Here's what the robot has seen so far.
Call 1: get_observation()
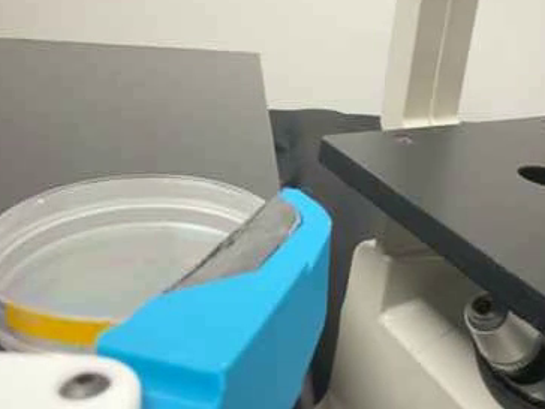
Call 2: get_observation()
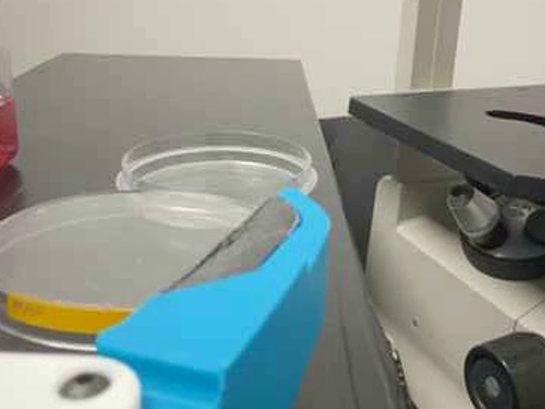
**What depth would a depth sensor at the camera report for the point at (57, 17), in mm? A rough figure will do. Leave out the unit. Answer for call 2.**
1093

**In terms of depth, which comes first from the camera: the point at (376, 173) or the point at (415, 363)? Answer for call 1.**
point at (376, 173)

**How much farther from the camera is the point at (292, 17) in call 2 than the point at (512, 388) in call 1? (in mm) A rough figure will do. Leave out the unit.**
810

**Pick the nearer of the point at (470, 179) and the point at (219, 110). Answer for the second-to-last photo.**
point at (470, 179)

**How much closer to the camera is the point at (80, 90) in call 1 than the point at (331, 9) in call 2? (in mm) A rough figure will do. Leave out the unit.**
632

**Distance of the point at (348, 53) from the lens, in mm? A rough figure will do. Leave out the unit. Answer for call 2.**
1086

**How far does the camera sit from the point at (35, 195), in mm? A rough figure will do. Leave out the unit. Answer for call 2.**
322

